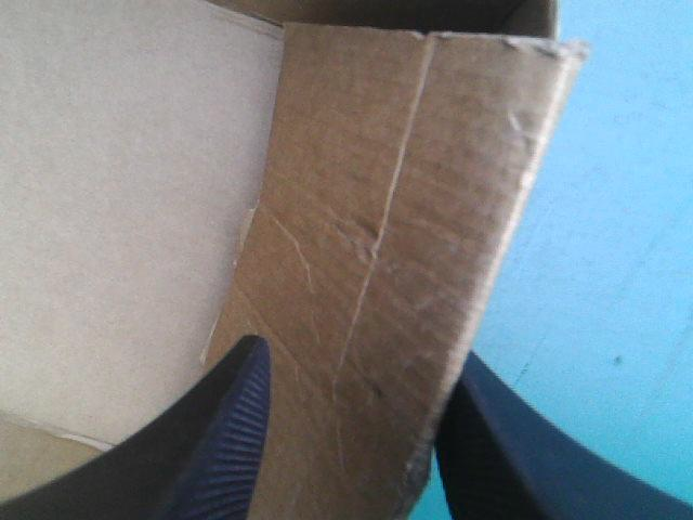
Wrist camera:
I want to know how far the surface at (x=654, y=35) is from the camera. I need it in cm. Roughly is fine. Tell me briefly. About 19 cm.
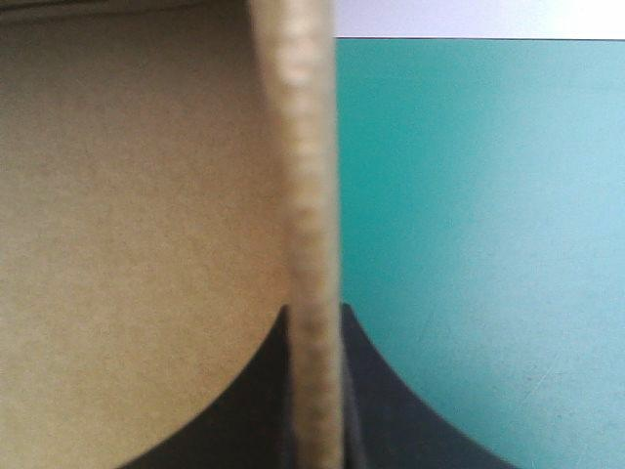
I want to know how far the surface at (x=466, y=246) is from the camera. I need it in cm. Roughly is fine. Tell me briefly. About 40 cm.
